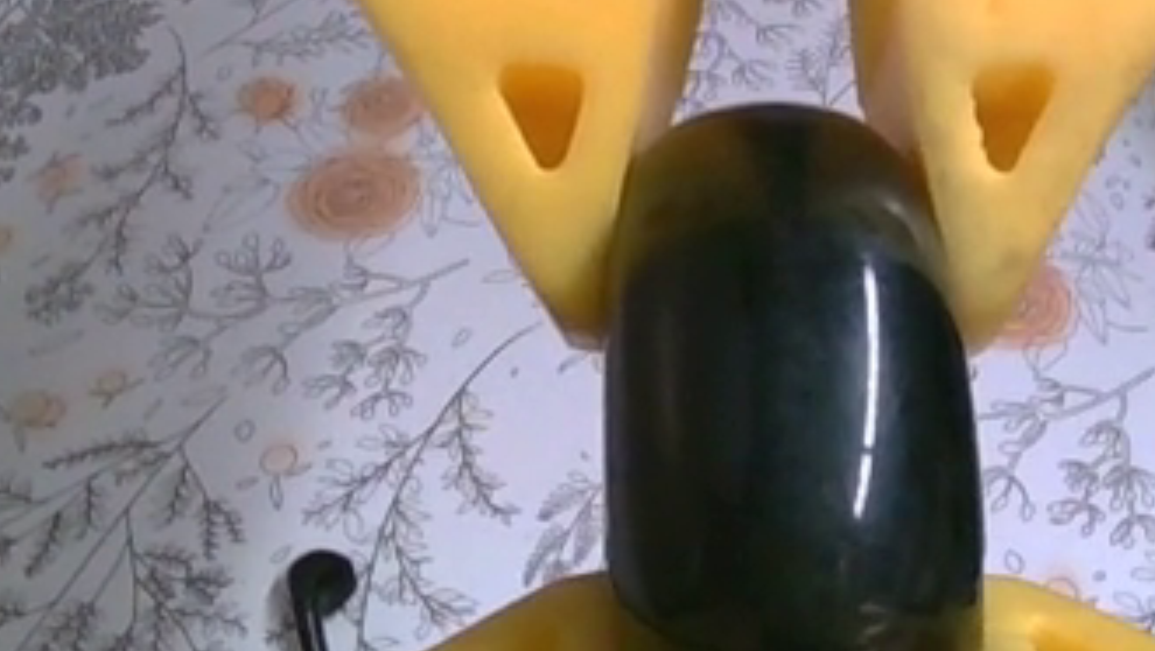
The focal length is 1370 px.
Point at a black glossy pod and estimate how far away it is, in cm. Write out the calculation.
Location: (796, 523)
Opposite edges: (607, 512), (978, 512)
Size in the image = 978 - 607 = 371 px
Real size ≈ 1.9 cm
Depth = focal length * real size / size in the image = 1370 * 1.9 / 371 = 7.0 cm
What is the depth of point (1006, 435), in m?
0.372
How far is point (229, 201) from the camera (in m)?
0.416
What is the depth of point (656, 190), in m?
0.077
